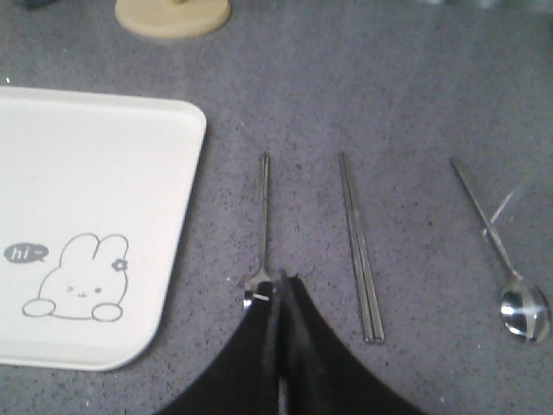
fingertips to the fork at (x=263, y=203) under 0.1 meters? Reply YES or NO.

NO

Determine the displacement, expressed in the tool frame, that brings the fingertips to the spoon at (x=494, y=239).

right 0.176 meters, then down 0.084 meters, then forward 0.220 meters

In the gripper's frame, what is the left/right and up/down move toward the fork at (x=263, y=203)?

left 0.014 meters, then down 0.063 meters

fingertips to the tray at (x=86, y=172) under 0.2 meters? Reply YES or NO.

NO

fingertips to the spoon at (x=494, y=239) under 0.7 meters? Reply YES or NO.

YES

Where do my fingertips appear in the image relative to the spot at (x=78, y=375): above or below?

above

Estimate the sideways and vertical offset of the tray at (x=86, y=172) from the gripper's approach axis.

left 0.170 meters, then down 0.041 meters

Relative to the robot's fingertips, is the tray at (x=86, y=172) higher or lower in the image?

higher

